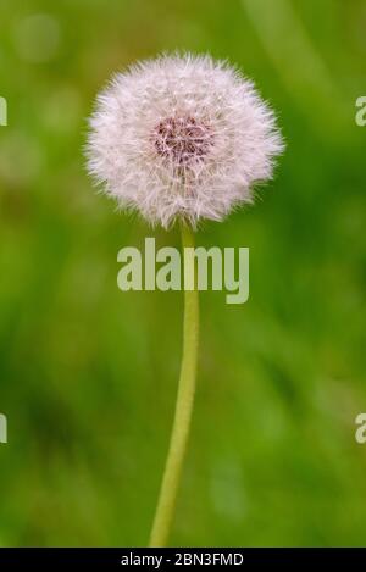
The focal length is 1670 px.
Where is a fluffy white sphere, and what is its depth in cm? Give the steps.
Pixel: (182, 139)
Edges: (89, 139), (279, 137)
Size in the image = sqrt((279 - 89)^2 + (139 - 137)^2) = 190 px
Physical size: about 4.5 cm
Distance = focal length * physical size / size in the image = 1670 * 4.5 / 190 = 39.6 cm
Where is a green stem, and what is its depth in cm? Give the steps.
Pixel: (181, 409)
Edges: (164, 545), (190, 231)
Size in the image = sqrt((190 - 164)^2 + (545 - 231)^2) = 315 px
Physical size: about 6.8 cm
Distance = focal length * physical size / size in the image = 1670 * 6.8 / 315 = 36.1 cm
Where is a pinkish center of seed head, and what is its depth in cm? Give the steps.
Pixel: (182, 139)
Edges: (154, 135), (211, 144)
Size in the image = sqrt((211 - 154)^2 + (144 - 135)^2) = 58 px
Physical size: about 1.4 cm
Distance = focal length * physical size / size in the image = 1670 * 1.4 / 58 = 40.3 cm
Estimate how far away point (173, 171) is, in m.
0.39
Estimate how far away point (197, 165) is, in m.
0.39
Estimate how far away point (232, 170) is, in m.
0.39
